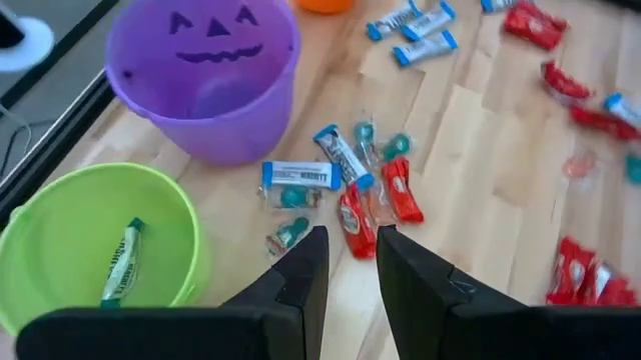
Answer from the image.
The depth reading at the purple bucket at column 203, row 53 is 0.398 m.
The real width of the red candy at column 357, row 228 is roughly 0.029 m.
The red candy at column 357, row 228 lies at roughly 0.363 m from the camera.
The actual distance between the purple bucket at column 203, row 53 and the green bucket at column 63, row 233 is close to 0.248 m.
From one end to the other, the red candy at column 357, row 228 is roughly 0.076 m.
